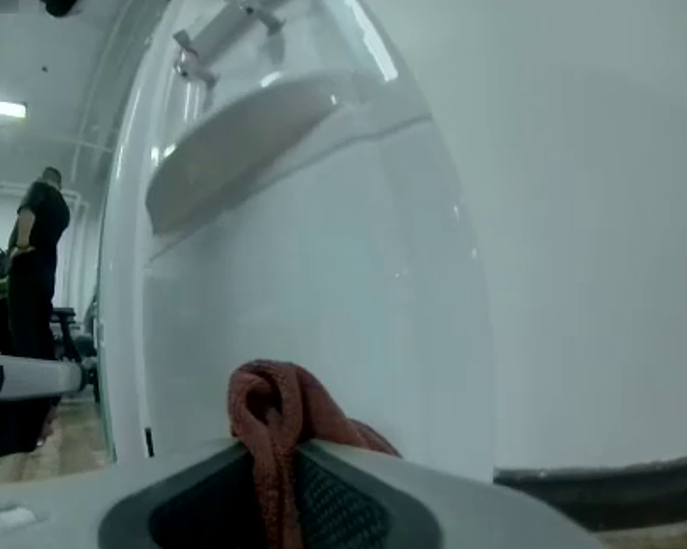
- the surface at <79, 177> range from camera: 101.6 inches
- the surface at <230, 119> range from camera: 5.4 inches
- the surface at <257, 211> range from camera: 5.9 inches
